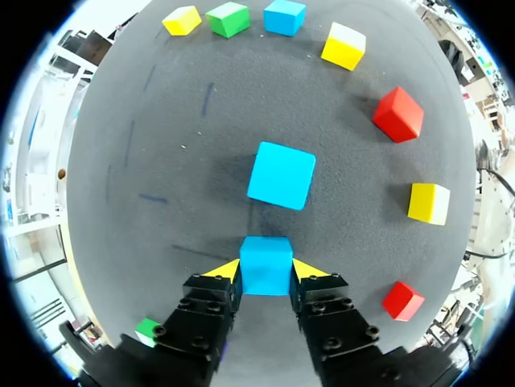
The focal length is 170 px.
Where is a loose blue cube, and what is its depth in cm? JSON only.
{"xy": [281, 174], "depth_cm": 8.5}
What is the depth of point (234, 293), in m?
0.08
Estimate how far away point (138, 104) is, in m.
0.12
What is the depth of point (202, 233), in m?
0.12
